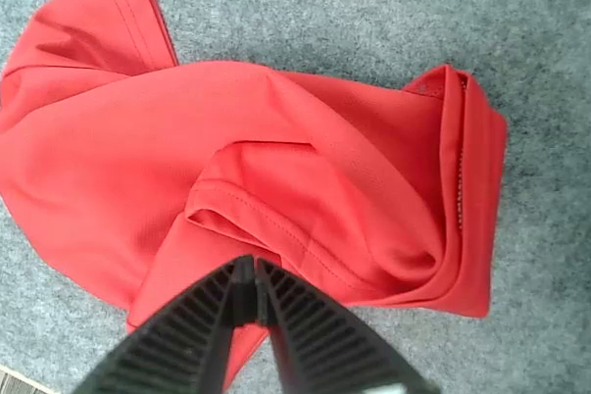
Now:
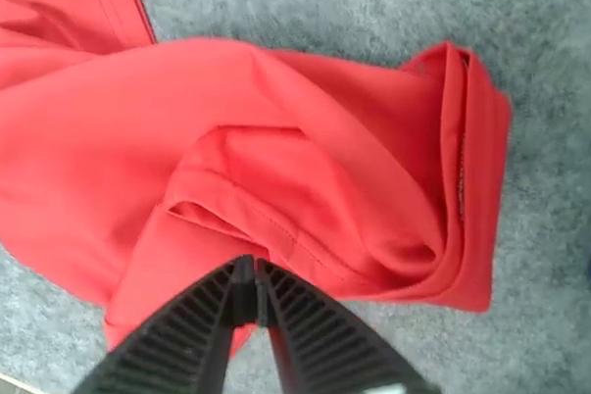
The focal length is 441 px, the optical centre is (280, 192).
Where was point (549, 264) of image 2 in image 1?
[549, 276]
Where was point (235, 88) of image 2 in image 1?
[251, 107]
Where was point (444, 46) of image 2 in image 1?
[443, 68]
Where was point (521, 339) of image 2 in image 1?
[525, 351]
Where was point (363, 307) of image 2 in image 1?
[370, 316]
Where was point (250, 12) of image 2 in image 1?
[265, 36]
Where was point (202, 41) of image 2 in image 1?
[222, 64]
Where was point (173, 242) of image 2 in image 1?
[192, 248]
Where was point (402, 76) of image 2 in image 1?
[405, 96]
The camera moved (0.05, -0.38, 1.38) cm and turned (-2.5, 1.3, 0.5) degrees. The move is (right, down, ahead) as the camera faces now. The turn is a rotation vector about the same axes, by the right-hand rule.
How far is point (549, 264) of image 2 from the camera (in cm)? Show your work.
In image 1: (549, 276)
Lens distortion: small
With the camera's turn undone = (549, 276) rotated by (2.5, -1.3, -0.5) degrees = (534, 253)
Parallax in x = 534 - 549 = -15 px
Pixels from centre = 534 - 280 = 254 px
Depth = (focal length * move right - pixels from centre * move ahead) / parallax = (441 * 0.05 - 254 * 1.38) / (-15) = (22.05 - 350.52) / (-15) = -328.47 / (-15) = 21.9 cm
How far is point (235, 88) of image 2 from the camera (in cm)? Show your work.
In image 1: (251, 107)
Lens distortion: small
With the camera's turn undone = (251, 107) rotated by (2.5, -1.3, -0.5) degrees = (240, 87)
Parallax in x = 240 - 235 = 5 px, too small to triangulate
Depth by eye ~ 18.0 cm
